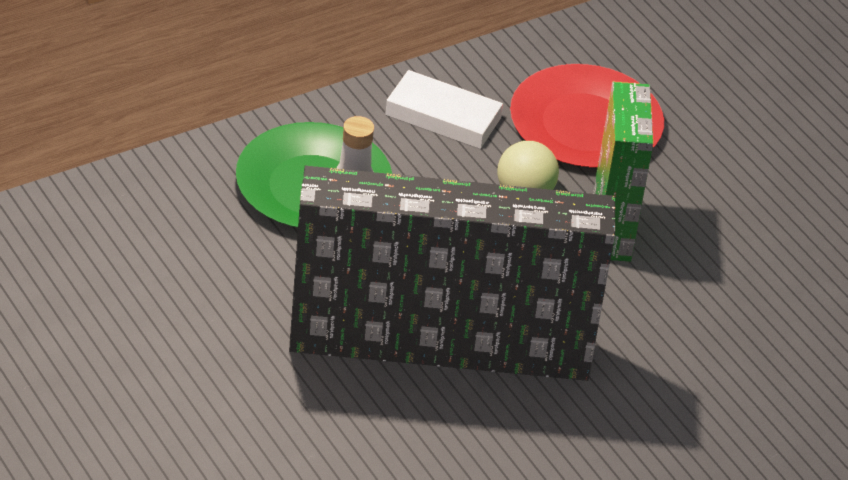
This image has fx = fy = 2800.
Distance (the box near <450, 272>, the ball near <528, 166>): 27 cm
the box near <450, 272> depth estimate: 277 cm
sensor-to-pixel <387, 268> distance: 277 cm
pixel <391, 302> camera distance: 280 cm
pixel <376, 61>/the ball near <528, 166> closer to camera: the ball near <528, 166>
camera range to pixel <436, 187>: 275 cm
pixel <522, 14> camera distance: 475 cm
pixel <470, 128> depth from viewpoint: 310 cm
